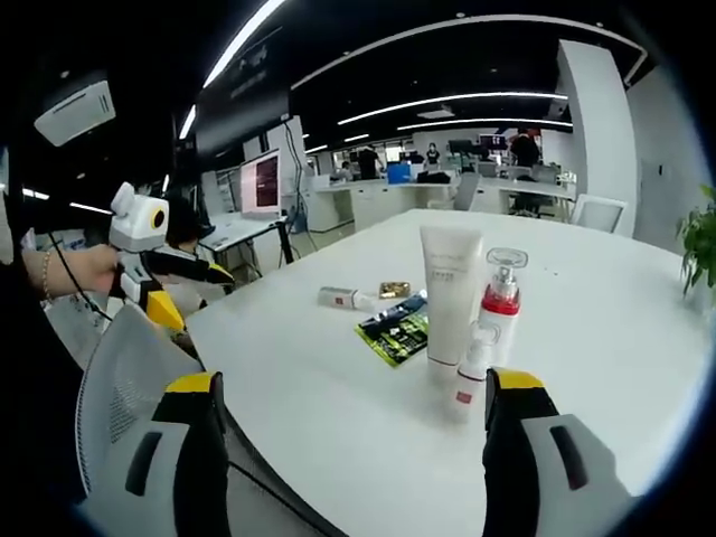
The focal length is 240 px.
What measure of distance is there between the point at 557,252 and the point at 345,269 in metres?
0.637

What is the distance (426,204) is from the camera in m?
2.946

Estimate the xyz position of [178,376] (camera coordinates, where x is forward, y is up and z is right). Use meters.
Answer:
(0.246, -0.156, -0.257)

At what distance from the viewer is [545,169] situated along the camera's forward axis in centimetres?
261.1

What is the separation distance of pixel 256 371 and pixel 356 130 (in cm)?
598.0

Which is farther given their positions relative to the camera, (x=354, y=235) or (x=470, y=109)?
(x=470, y=109)

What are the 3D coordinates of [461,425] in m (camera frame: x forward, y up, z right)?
(0.193, -0.167, 0.114)

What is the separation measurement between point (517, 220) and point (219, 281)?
1.057 meters

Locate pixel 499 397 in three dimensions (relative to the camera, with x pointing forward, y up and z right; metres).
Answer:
(0.069, -0.050, 0.056)

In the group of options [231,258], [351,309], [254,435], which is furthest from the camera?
[231,258]

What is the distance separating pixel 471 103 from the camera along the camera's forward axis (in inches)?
159.60

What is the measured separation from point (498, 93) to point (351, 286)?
205.30 inches

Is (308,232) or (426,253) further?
(308,232)

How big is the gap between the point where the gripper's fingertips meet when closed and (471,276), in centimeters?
12.8

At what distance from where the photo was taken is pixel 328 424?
227mm

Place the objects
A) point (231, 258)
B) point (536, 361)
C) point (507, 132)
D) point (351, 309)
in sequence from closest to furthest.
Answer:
point (536, 361) → point (351, 309) → point (231, 258) → point (507, 132)

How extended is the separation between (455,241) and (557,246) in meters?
0.647

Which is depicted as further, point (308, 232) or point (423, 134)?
point (423, 134)

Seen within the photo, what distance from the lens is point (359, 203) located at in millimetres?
3150

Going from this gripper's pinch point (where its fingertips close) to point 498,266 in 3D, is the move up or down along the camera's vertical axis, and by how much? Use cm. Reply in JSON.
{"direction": "up", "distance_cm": 5.8}

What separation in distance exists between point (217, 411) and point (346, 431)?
194 millimetres

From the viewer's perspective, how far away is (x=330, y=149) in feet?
17.248

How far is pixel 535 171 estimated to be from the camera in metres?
2.667

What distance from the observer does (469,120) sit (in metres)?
4.416

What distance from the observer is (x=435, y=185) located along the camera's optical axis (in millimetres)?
2411

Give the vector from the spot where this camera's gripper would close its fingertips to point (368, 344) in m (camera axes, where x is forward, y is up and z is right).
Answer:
(0.221, -0.058, 0.010)

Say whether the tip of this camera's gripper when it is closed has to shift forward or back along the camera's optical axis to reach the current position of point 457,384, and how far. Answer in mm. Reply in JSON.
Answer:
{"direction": "forward", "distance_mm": 53}
